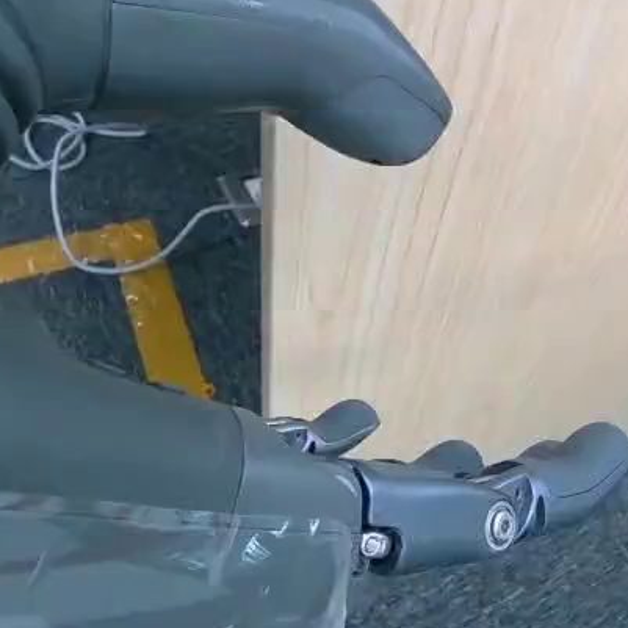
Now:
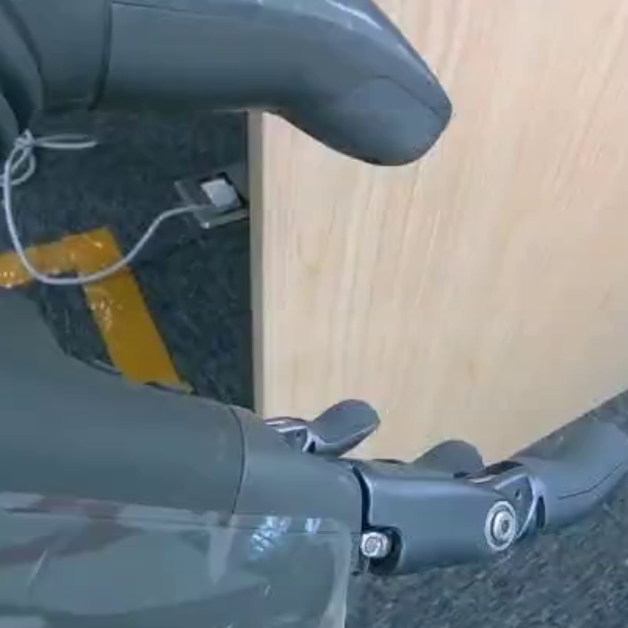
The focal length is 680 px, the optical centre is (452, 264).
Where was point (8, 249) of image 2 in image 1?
[51, 234]
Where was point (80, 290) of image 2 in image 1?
[117, 281]
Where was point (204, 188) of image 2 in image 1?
[246, 186]
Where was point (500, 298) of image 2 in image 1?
[526, 341]
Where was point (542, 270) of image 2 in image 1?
[573, 314]
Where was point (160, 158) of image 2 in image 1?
[206, 152]
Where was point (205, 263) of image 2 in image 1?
[241, 262]
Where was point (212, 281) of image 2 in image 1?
[245, 280]
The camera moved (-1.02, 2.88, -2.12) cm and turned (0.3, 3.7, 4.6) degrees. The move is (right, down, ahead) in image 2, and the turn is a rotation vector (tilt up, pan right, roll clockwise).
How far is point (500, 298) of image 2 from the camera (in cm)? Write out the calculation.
In image 1: (526, 341)
Lens distortion: small
Corrected for the turn = (526, 341) rotated by (-0.3, -3.7, -4.6) degrees = (488, 340)
Disparity in y = 340 - 298 = 42 px
Pixels from centre = 340 - 264 = 76 px
Depth = (focal length · move down - pixels from centre · move ahead) / disparity = (680 · 2.88 - 76 · (-2.12)) / 42 = (1958.4 - (-161.12)) / 42 = 2119.52 / 42 = 50.5 cm
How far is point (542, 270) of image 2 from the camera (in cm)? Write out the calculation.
In image 1: (573, 314)
Lens distortion: small
Corrected for the turn = (573, 314) rotated by (-0.3, -3.7, -4.6) degrees = (532, 309)
Disparity in y = 309 - 270 = 39 px
Pixels from centre = 309 - 264 = 45 px
Depth = (focal length · move down - pixels from centre · move ahead) / disparity = (680 · 2.88 - 45 · (-2.12)) / 39 = (1958.4 - (-95.4)) / 39 = 2053.8 / 39 = 52.7 cm
